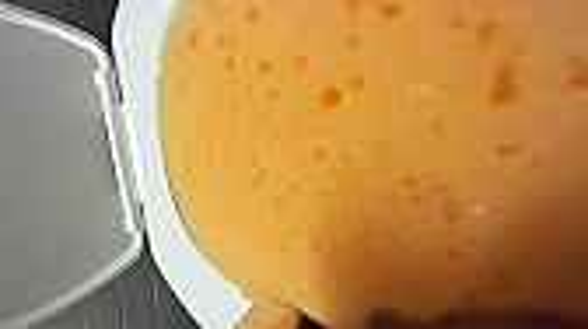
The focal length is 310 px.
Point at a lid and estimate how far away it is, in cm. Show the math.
Position in the image: (71, 204)
Endpoints: (71, 29), (71, 302)
Size in pixels = 302 - 29 = 273 px
Actual size ~ 32.3 cm
Distance = focal length * actual size / size in pixels = 310 * 32.3 / 273 = 36.7 cm
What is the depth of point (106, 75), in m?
0.36
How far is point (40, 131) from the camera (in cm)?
35.8
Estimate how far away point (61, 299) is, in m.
0.36
